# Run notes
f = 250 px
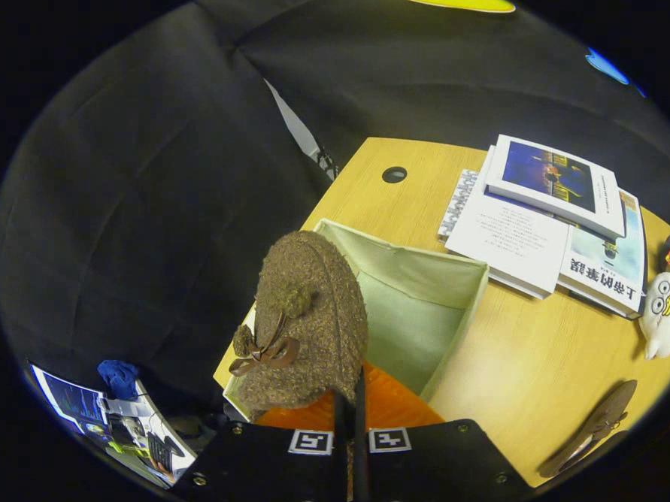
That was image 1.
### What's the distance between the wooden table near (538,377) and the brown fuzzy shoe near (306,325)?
~354 millimetres

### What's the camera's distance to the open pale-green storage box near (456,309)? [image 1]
~317 millimetres

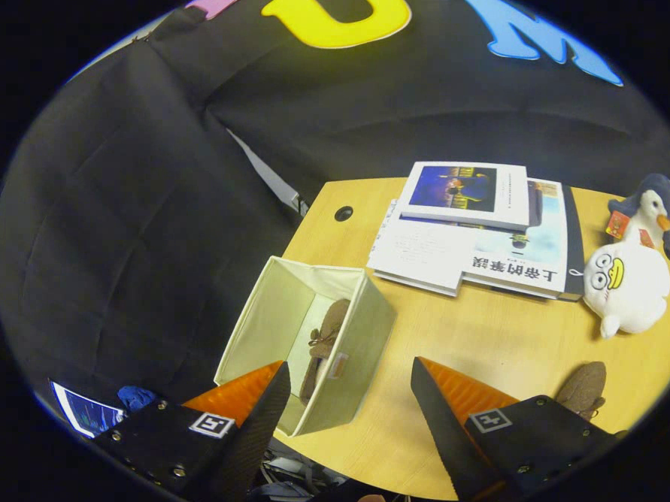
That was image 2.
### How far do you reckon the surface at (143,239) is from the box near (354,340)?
~792 millimetres

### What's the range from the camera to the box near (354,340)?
~301 millimetres

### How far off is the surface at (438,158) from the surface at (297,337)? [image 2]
~606 millimetres

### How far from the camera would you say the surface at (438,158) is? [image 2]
~565 millimetres

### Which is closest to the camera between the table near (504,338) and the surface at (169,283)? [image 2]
the table near (504,338)

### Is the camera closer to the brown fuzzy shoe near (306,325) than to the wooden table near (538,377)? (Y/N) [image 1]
Y

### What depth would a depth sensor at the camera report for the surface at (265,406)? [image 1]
~90 millimetres

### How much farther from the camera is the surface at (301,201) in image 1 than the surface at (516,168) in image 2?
621 millimetres

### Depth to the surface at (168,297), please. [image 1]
~674 millimetres

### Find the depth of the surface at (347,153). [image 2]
~698 millimetres

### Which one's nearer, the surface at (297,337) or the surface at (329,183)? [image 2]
the surface at (297,337)

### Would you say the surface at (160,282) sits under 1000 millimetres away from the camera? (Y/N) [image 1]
Y

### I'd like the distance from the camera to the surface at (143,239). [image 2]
~656 millimetres

